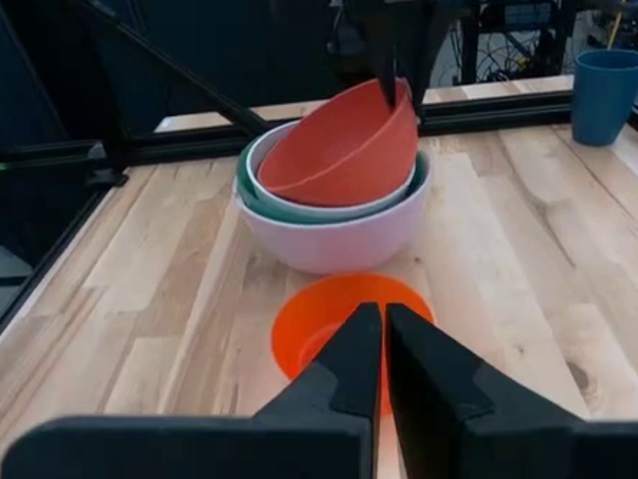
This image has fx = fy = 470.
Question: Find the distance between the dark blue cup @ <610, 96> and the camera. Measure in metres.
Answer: 0.536

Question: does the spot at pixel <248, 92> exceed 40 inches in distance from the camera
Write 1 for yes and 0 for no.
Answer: 1

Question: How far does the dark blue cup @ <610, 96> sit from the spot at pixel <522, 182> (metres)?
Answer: 0.148

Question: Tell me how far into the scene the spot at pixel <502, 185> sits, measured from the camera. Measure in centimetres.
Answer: 54.0

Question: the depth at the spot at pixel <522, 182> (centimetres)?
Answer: 53.7

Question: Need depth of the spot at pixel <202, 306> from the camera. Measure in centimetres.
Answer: 44.3

